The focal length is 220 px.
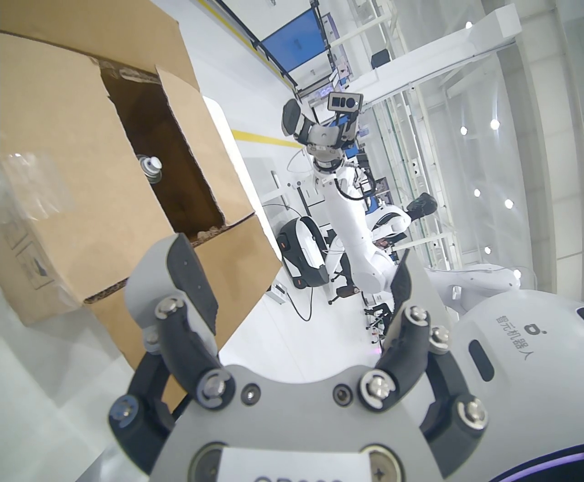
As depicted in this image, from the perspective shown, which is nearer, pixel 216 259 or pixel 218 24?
pixel 216 259

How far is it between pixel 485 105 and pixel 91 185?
6.583 m

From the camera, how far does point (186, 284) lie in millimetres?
93

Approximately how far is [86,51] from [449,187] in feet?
22.224

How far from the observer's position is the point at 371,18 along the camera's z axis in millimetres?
4625

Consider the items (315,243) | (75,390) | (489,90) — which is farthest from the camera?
(489,90)

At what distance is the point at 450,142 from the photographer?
5.185 meters

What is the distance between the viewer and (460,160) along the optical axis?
5217 millimetres

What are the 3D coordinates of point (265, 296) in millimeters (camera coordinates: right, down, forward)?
(-254, 454, 1787)

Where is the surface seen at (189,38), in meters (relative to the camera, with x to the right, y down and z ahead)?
(-0.927, -1.740, 1.756)

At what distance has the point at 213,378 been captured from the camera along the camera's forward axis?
6.1 cm

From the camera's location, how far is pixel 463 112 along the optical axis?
488.1 centimetres

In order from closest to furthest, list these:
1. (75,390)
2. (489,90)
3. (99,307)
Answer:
1. (99,307)
2. (75,390)
3. (489,90)

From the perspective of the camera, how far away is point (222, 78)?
2125mm

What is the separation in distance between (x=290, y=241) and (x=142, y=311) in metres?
1.943

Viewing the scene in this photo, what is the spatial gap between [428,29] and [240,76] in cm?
493.1

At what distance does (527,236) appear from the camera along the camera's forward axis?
15.058ft

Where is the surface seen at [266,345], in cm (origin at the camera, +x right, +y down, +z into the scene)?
(-22.9, 79.4, 163.9)

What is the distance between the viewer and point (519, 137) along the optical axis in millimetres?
4005

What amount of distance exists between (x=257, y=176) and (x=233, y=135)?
44.3cm

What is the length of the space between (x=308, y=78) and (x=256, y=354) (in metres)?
5.398

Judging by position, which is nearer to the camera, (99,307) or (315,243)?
(99,307)

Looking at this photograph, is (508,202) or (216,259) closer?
(216,259)
